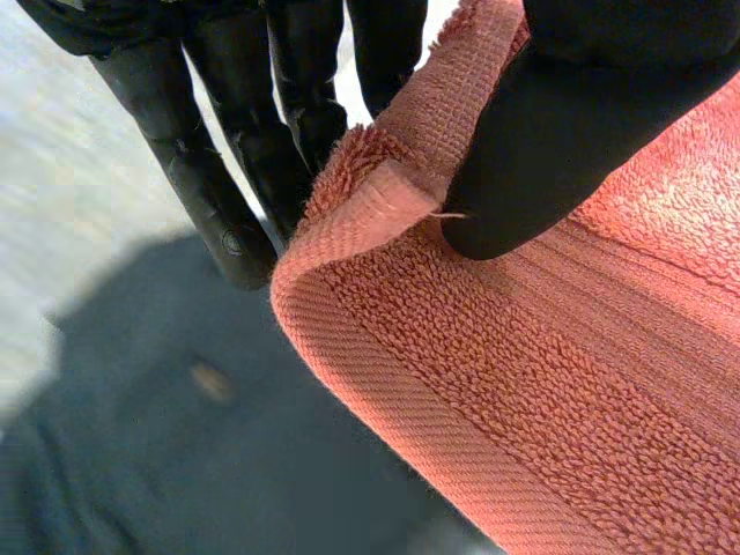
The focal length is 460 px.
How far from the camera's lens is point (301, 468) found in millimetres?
209

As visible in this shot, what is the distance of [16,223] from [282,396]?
1.560 ft

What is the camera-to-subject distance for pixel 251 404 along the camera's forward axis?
226 mm

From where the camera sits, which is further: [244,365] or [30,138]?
[30,138]

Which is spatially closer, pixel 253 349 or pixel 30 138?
pixel 253 349

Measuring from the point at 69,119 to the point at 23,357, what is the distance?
289mm

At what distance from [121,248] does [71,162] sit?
113 mm

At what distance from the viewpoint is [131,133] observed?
54.9cm

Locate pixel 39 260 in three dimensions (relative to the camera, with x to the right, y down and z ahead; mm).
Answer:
(-390, -24, 529)

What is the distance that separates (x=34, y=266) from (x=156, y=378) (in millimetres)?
412

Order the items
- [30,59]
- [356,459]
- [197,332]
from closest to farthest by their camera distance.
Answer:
[356,459], [197,332], [30,59]

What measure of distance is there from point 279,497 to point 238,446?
0.03m

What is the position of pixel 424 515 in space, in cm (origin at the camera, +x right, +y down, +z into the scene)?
(2.2, 9.6, 18.4)

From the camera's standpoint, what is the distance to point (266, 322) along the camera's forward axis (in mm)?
237

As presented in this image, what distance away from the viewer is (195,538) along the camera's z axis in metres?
0.21

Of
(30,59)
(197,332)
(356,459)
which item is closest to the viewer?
(356,459)

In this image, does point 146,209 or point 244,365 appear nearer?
point 244,365

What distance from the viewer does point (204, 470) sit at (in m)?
0.22

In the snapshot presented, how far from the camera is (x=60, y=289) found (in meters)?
0.55

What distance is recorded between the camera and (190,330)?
237 millimetres

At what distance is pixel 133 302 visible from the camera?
296 millimetres

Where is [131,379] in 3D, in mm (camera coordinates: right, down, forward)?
(-128, 53, 240)

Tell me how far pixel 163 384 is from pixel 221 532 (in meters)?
0.08
